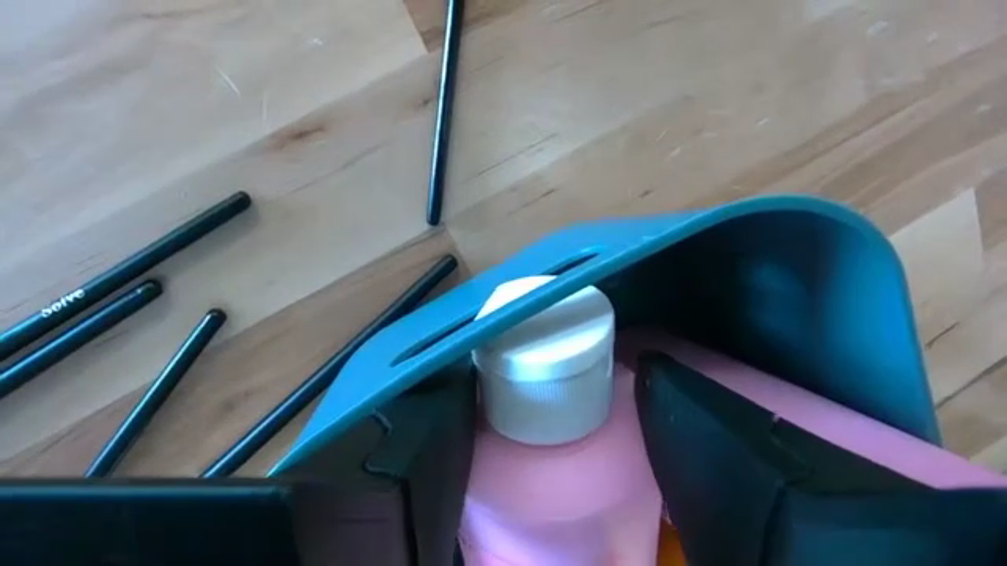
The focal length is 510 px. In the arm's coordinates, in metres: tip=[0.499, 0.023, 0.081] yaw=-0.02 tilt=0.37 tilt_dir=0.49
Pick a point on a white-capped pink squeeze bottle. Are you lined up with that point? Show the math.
White-capped pink squeeze bottle: pixel (543, 474)
Spot straight below the gripper: (553, 375)
Error right in the picture: about -0.008 m
Error up in the picture: about -0.013 m
Picture right, in the arm's axes = (cos(yaw), sin(yaw)) = (cos(-0.02), sin(-0.02)) = (1.000, -0.020)
Picture up, in the arm's axes = (-sin(yaw), cos(yaw)) = (0.020, 1.000)
Move = error right * picture right + error up * picture up = -0.008 * (1.000, -0.020) + (-0.013) * (0.020, 1.000) = (-0.008, -0.013) m
New position = tip + move = (0.499, 0.023) + (-0.008, -0.013) = (0.491, 0.010) m
Distance to move = sqrt((-0.008)^2 + (-0.013)^2) = 0.015 m
Lined up (within 0.02 m)? 0.015 < 0.02, so yes
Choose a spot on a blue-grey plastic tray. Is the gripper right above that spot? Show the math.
Blue-grey plastic tray: pixel (787, 268)
Spot straight below the gripper: (553, 375)
Error right in the picture: about 0.060 m
Error up in the picture: about 0.021 m
Picture right, in the arm's axes = (cos(yaw), sin(yaw)) = (cos(-0.02), sin(-0.02)) = (1.000, -0.020)
Picture up, in the arm's axes = (-sin(yaw), cos(yaw)) = (0.020, 1.000)
Move = error right * picture right + error up * picture up = 0.060 * (1.000, -0.020) + 0.021 * (0.020, 1.000) = (0.060, 0.020) m
New position = tip + move = (0.499, 0.023) + (0.060, 0.020) = (0.559, 0.043) m
Distance to move = sqrt(0.060^2 + 0.020^2) = 0.063 m
Lined up (within 0.02 m)? 0.063 >= 0.02, so no
